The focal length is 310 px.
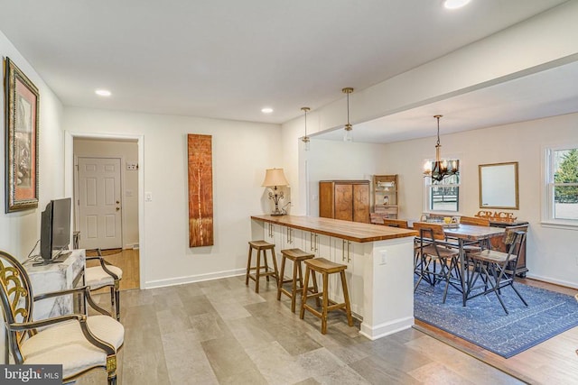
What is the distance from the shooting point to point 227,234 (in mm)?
4734

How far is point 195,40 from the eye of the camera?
7.26ft

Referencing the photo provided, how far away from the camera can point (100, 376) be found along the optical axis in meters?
2.22

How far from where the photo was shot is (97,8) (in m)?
1.82

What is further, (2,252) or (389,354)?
(389,354)

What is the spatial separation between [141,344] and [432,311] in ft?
9.69

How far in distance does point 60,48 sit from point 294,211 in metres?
3.38

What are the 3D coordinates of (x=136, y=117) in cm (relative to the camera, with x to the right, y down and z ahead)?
(-207, -102, 421)

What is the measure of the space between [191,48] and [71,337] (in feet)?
6.81

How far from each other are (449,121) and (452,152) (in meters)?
1.33

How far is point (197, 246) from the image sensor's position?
4.47 metres

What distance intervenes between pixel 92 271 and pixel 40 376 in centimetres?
171

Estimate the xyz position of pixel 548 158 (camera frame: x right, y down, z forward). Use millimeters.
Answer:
(3935, -520, 4695)

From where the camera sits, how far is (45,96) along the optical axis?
3.06m

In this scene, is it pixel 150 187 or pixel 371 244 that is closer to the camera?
pixel 371 244

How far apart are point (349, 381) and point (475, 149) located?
505 cm

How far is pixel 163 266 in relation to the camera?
433 cm

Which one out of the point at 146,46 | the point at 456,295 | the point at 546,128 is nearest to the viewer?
the point at 146,46

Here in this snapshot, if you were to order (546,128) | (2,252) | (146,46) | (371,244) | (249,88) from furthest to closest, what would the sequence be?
1. (546,128)
2. (249,88)
3. (371,244)
4. (146,46)
5. (2,252)

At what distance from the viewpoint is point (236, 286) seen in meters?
4.25

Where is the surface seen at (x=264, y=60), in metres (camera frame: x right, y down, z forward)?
(-0.21, -1.10, 2.58)

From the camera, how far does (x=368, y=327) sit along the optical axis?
9.04 ft

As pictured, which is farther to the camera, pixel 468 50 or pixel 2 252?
pixel 468 50
